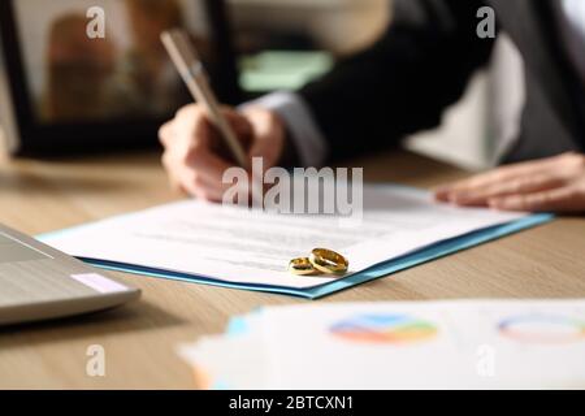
**Measure the straight-line distance from the white document at (273, 237) to the blue folder at (351, 280). Answer in centimetres. Tell me briefly.**
9.9 centimetres or so.

**Between the pair of gold rings and the white document at (273, 237), who has larger size in reality? Tell me briefly.**
The white document, in real size.

**Estimate the distance that separates the pair of gold rings at (319, 263) and the pen at (200, 87). Answer in centimetres. Tell me briefly.**
The distance is about 23.9 centimetres.

**How long is the blue folder in reality in centimetres? Tell me briefly.**
Around 32.3 centimetres, longest side.

**How far is the white document at (273, 237) from me, looking through this camera in centimetres? Tell me briefly.**
Roughly 95.2 centimetres.

**Depth reading at the blue folder in centimetres? Tell me briefly.**
That's 86.8 centimetres.

